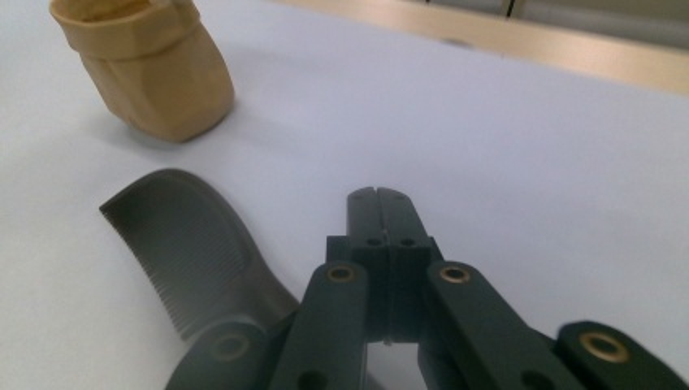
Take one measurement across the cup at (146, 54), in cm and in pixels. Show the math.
Real size ≈ 7.6 cm
Edge pixels: (95, 85), (201, 22)
Size in the image = √((201 − 95)² + (85 − 22)²) = 123 px
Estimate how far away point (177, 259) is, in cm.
17.1
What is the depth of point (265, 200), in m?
0.198
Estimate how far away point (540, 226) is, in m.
0.178
